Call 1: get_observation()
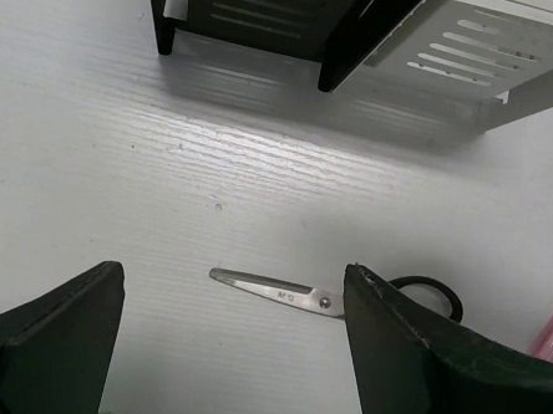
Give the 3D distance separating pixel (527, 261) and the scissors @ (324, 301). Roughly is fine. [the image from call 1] 6 inches
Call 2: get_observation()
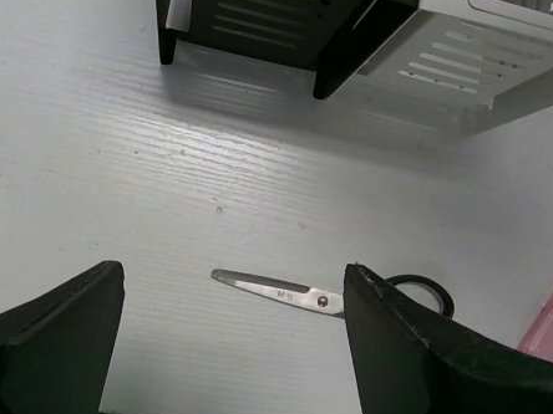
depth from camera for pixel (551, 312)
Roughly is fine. 13 inches
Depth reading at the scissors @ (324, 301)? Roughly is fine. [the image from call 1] 12 inches
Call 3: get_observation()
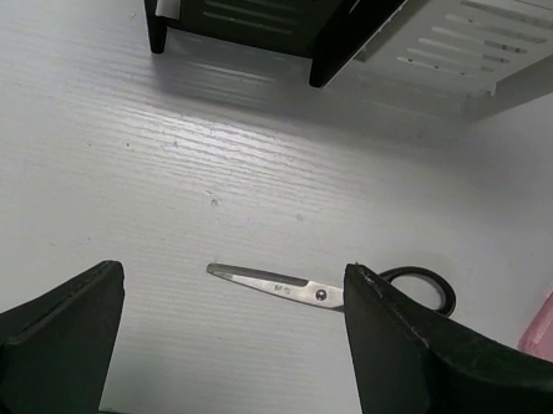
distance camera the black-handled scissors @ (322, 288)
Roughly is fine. 12 inches
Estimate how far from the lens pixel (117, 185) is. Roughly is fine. 11 inches
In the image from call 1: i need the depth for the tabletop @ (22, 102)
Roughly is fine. 11 inches
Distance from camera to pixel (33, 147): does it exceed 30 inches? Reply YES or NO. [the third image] NO
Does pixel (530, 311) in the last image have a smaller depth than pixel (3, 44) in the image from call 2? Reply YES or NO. NO
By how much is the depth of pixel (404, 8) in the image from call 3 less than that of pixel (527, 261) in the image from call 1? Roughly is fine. 4 inches
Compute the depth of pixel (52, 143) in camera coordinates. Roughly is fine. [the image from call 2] 11 inches
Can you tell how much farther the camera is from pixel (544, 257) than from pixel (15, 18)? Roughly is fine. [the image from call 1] 2 inches
